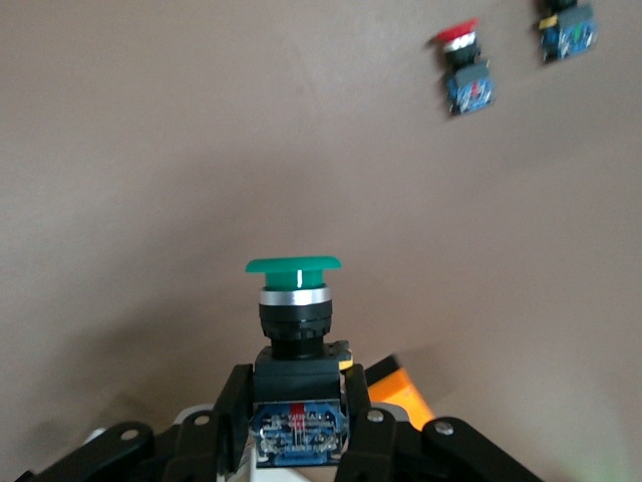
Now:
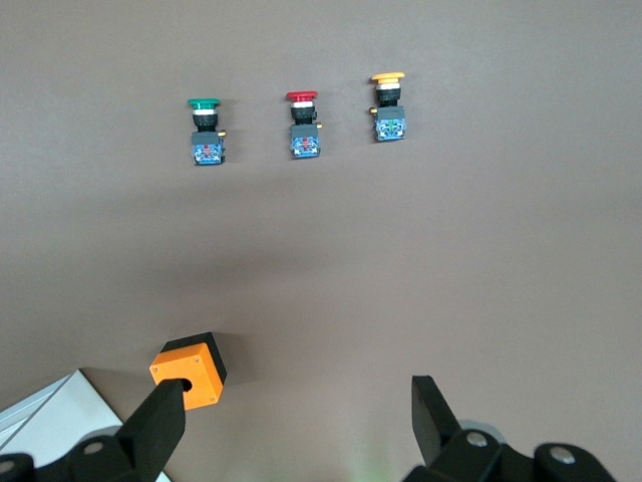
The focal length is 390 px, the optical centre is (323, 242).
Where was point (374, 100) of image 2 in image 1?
[539, 9]
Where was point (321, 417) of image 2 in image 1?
[534, 407]
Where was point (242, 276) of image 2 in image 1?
[417, 279]
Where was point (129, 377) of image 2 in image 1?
hidden
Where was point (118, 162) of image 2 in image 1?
[242, 189]
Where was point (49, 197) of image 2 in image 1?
[170, 259]
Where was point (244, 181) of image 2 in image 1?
[398, 164]
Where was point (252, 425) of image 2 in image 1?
hidden
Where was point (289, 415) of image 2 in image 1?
[498, 417]
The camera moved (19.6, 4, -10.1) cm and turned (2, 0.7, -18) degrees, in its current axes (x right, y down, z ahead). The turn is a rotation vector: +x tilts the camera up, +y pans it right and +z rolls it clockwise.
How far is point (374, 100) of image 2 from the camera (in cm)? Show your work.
Same point in image 1: (539, 9)
Lens distortion: small
With the camera's turn undone = (539, 9) rotated by (-2, -0.7, 18) degrees = (587, 103)
Disparity in x = 587 - 374 = 213 px
Pixels from centre = 587 - 323 = 264 px
Depth = (focal length * move right - pixels from centre * move ahead) / disparity = (390 * 19.6 - 264 * (-10.1)) / 213 = (7644 - (-2666.4)) / 213 = 10310.4 / 213 = 48.4 cm
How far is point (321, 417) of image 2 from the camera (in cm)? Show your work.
Same point in image 1: (534, 407)
Lens distortion: small
With the camera's turn undone = (534, 407) rotated by (-2, -0.7, 18) degrees = (468, 480)
Disparity in x = 468 - 321 = 147 px
Pixels from centre = 468 - 323 = 145 px
Depth = (focal length * move right - pixels from centre * move ahead) / disparity = (390 * 19.6 - 145 * (-10.1)) / 147 = (7644 - (-1464.5)) / 147 = 9108.5 / 147 = 62.0 cm
